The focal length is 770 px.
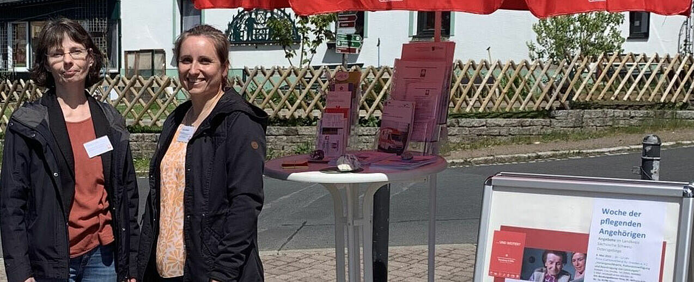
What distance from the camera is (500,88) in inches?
513

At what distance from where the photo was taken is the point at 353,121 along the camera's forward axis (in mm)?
3748

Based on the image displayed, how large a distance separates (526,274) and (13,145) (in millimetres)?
1933

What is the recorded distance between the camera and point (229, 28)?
19844 mm

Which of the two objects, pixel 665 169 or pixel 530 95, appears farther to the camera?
pixel 530 95

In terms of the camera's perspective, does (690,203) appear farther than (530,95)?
No

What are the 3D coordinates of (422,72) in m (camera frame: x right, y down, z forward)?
(0.37, -0.33, 3.72)

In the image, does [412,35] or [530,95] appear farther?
[412,35]

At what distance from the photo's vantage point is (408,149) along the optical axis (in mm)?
3705

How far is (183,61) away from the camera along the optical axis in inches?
106

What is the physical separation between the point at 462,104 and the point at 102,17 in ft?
43.0

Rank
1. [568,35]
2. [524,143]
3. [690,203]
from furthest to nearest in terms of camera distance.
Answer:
[568,35], [524,143], [690,203]

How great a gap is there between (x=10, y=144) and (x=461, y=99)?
34.3ft

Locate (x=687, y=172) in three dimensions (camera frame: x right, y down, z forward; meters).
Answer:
(4.25, 0.40, 9.57)

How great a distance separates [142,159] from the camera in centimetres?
1170

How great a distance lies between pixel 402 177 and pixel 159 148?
3.27 feet

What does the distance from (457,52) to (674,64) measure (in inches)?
200

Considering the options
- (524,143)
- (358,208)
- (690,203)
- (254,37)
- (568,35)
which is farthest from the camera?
(254,37)

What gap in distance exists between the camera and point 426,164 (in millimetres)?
3424

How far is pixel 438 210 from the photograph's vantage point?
7.77m

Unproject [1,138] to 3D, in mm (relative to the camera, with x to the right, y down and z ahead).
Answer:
(-5789, -50, 12883)

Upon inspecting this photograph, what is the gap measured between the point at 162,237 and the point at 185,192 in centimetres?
22

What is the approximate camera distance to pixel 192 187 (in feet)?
8.67
